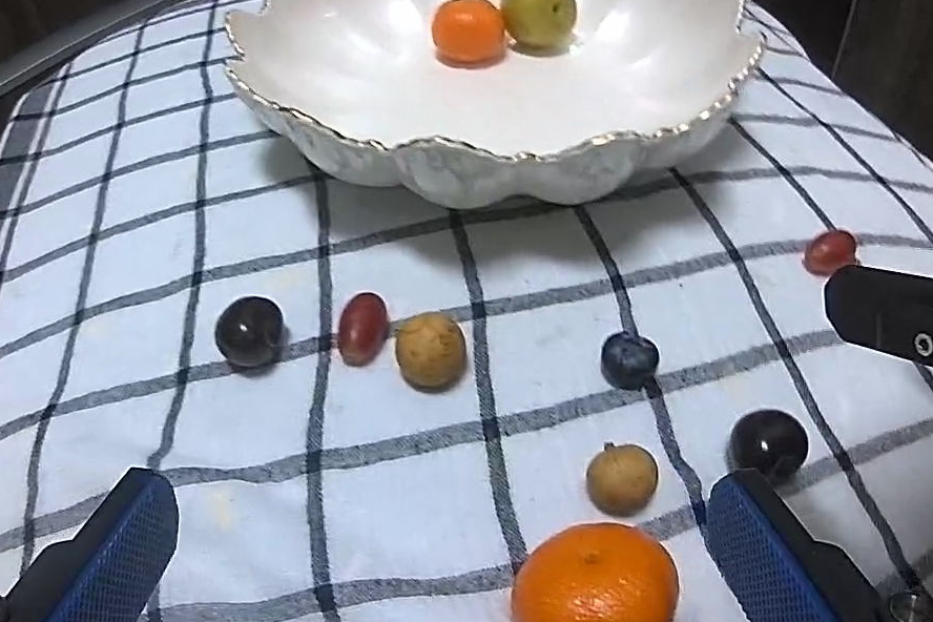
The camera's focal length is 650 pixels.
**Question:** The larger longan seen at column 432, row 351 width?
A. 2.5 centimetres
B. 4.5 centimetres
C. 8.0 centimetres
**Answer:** A. 2.5 centimetres

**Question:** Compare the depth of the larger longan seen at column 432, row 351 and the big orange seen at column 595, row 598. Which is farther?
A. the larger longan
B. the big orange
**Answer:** A. the larger longan

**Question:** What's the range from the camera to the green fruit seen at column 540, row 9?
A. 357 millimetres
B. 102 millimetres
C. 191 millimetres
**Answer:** A. 357 millimetres

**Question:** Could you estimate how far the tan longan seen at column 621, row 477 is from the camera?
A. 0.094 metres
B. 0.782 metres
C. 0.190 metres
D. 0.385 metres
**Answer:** C. 0.190 metres

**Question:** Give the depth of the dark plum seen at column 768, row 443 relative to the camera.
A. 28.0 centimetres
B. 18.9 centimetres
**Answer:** B. 18.9 centimetres

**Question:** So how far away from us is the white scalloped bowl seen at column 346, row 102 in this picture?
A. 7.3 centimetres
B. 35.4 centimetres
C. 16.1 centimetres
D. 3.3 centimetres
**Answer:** B. 35.4 centimetres

